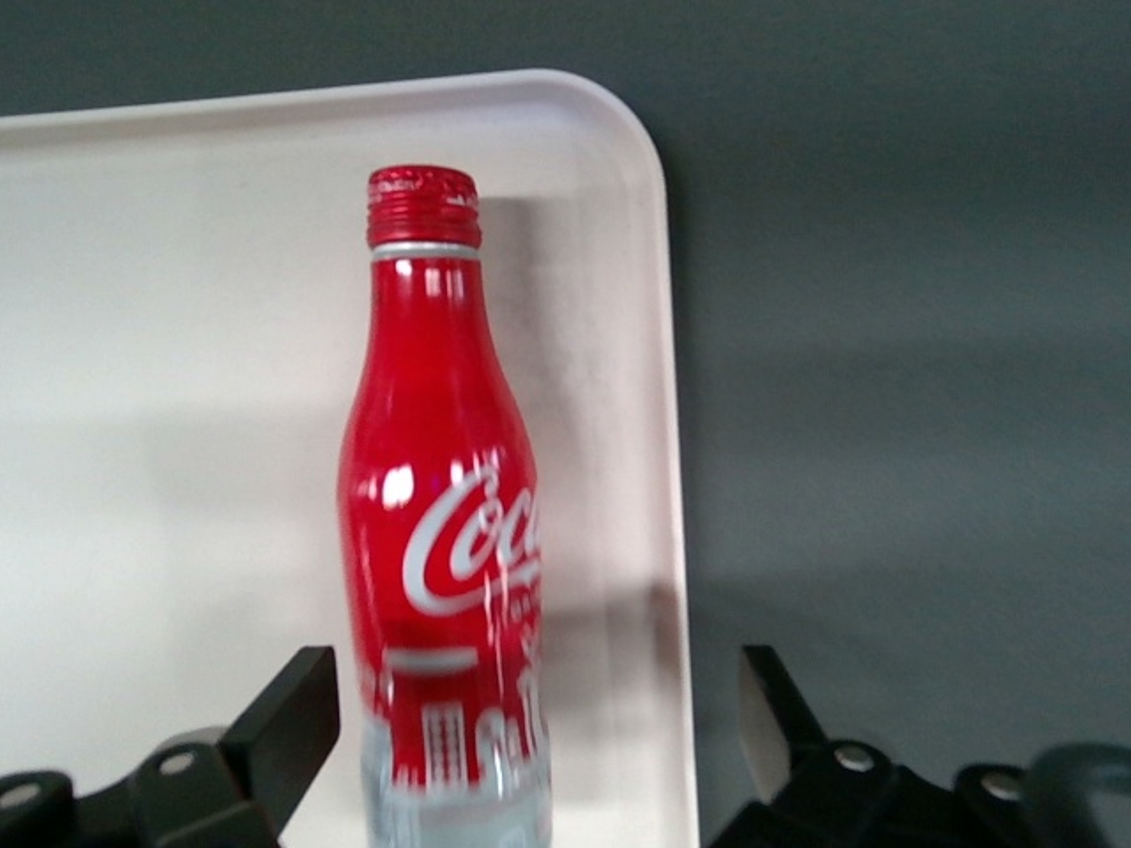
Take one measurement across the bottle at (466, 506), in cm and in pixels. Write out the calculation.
True size ≈ 4.7 cm
Endpoints: (340, 513), (536, 503)
Size in pixels = √((536 − 340)² + (513 − 503)²) = 196 px
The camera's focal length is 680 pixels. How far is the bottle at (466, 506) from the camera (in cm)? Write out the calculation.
Distance = focal length × true size / size in pixels = 680 × 4.7 / 196 = 16.3 cm
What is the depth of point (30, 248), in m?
0.199
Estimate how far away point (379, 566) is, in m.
0.155
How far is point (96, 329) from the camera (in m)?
0.201
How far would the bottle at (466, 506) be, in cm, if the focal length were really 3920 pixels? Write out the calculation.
Distance = focal length × true size / size in pixels = 3920 × 4.7 / 196 = 94.0 cm
